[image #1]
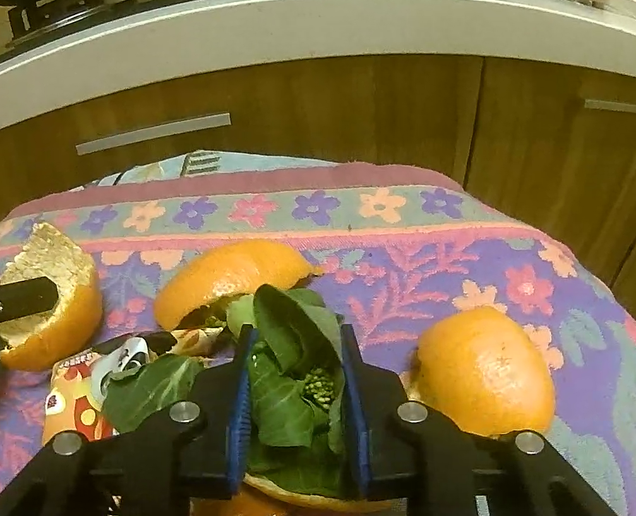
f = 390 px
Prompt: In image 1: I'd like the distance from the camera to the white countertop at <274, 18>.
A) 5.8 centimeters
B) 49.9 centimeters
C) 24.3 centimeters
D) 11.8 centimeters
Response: C

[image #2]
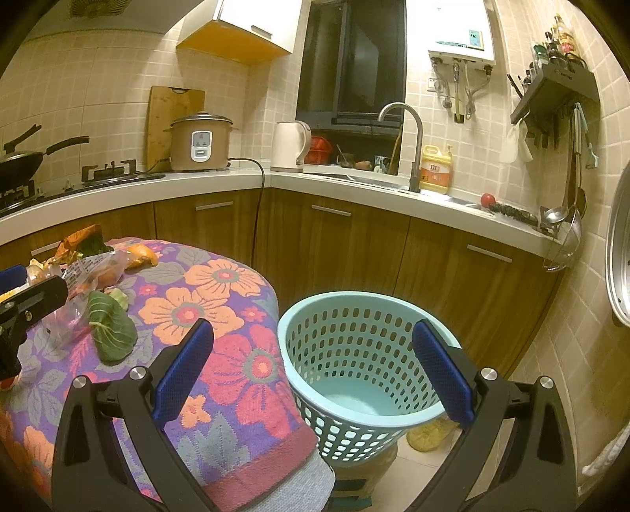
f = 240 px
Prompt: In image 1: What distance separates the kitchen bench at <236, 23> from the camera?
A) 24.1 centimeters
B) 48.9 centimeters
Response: A

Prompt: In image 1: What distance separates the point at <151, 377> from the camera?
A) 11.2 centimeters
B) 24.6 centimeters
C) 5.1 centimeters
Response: A

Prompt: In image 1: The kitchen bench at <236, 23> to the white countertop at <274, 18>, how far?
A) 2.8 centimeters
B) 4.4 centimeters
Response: A

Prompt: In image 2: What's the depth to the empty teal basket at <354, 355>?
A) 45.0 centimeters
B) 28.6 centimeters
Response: A

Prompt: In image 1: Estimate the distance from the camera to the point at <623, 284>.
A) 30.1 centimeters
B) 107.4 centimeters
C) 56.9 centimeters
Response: C

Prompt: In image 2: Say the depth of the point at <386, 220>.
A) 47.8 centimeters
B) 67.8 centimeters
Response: B

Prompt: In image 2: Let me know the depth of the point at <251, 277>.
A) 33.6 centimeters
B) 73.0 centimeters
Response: A

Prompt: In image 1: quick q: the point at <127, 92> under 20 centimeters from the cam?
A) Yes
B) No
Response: B

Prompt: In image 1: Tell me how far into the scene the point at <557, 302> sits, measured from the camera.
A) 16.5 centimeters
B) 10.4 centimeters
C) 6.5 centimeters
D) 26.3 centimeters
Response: A

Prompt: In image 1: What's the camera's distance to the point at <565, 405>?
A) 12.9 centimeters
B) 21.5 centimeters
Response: A

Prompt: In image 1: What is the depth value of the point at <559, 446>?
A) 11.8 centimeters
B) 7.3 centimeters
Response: A

